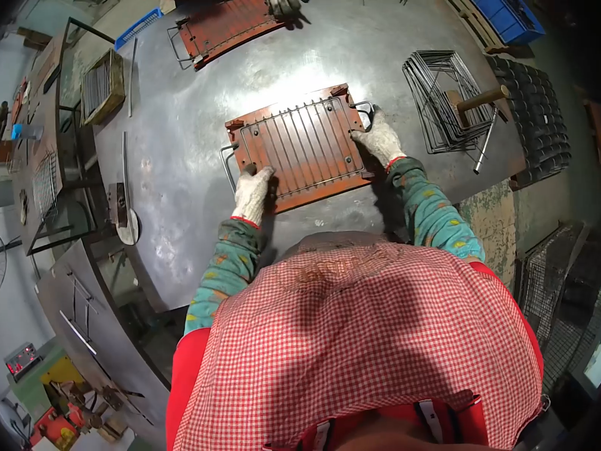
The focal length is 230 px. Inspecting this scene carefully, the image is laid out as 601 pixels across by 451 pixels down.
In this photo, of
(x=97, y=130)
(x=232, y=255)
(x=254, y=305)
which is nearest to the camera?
(x=254, y=305)

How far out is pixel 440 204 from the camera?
329 millimetres

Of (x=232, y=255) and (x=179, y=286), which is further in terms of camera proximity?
(x=179, y=286)

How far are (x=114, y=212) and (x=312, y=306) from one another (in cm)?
65.0

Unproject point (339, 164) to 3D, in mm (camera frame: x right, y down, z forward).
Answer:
(90, -140, 515)

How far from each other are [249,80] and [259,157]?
213 millimetres

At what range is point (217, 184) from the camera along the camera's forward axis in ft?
1.749

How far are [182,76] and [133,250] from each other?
1.809 ft

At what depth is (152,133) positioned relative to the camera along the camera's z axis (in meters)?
0.523

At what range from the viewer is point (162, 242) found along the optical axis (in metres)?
0.577

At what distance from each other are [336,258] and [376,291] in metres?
0.089

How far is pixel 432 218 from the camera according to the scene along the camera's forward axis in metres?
0.325

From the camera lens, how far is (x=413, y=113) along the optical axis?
1.603 feet

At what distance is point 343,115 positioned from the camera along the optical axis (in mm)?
492

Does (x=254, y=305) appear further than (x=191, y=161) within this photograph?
No

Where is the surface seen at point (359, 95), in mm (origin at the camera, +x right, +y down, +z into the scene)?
(146, -318, 490)

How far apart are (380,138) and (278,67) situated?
32.0cm

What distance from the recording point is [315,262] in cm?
27.9

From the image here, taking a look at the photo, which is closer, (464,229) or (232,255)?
(464,229)

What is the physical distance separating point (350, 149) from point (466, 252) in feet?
1.120

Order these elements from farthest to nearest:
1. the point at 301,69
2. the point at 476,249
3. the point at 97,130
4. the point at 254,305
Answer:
the point at 97,130 → the point at 301,69 → the point at 476,249 → the point at 254,305

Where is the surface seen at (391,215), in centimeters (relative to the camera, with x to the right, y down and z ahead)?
(21.6, -2.5, 52.0)

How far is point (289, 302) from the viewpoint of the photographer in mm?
220
